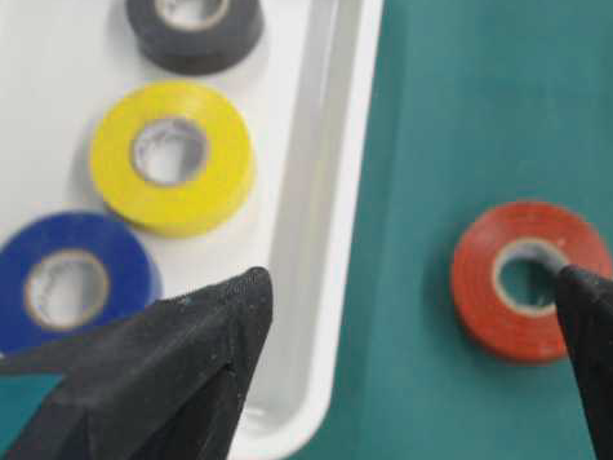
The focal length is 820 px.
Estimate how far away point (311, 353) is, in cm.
34.3
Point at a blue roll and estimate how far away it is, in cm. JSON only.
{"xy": [79, 273], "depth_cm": 38.7}
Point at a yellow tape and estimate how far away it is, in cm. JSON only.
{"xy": [185, 208], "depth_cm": 37.6}
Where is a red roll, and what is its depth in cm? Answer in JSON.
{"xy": [523, 230], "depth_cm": 37.9}
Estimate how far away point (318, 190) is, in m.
0.398
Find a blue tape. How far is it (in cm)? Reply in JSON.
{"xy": [96, 234], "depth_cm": 37.1}
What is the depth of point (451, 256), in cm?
39.5
